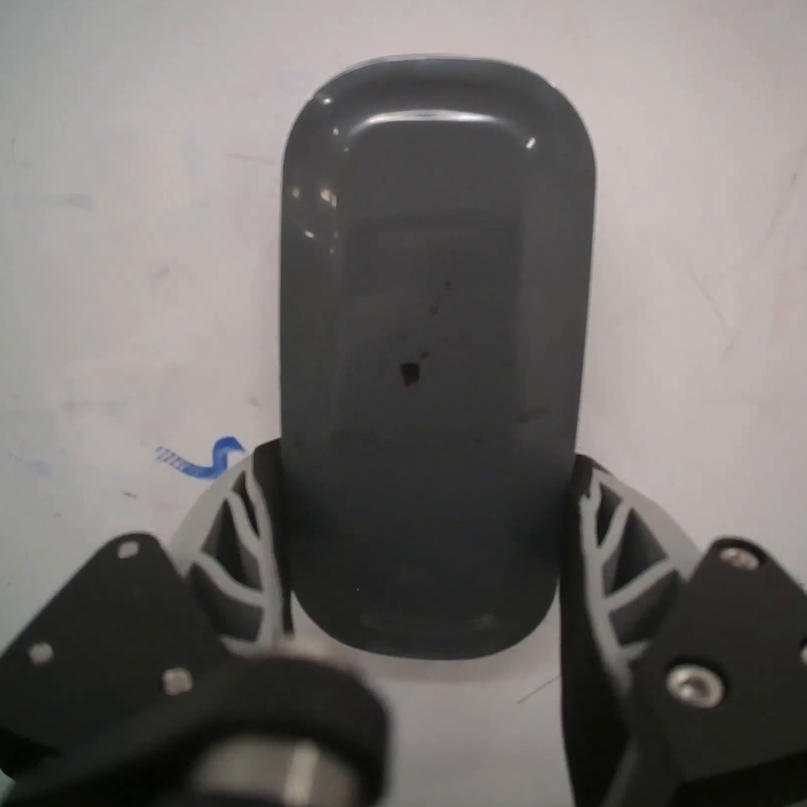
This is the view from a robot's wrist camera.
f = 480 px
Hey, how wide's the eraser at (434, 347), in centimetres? 6.2 cm
